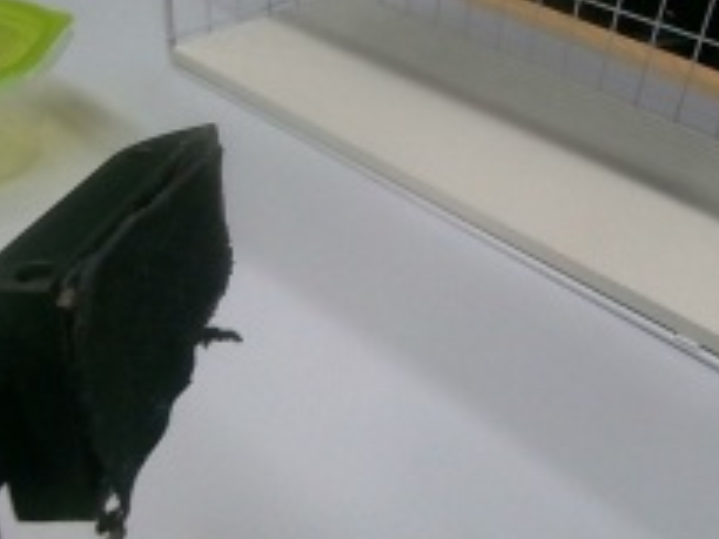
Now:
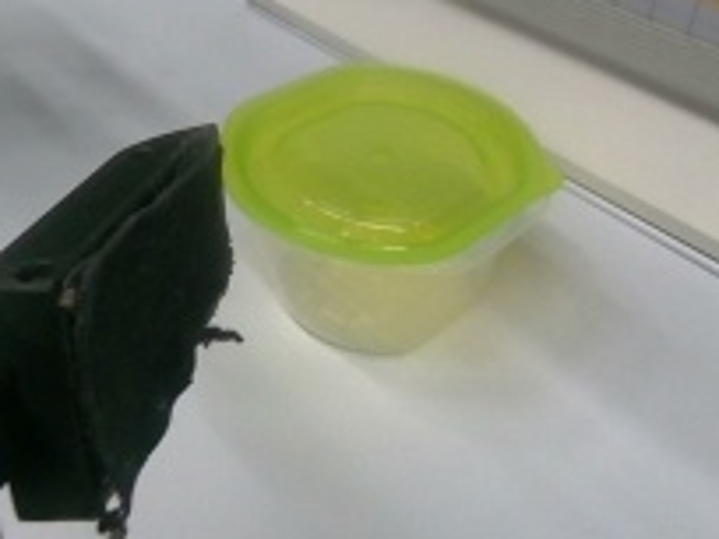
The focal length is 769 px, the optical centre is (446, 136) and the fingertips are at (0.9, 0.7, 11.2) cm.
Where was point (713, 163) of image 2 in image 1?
[621, 213]
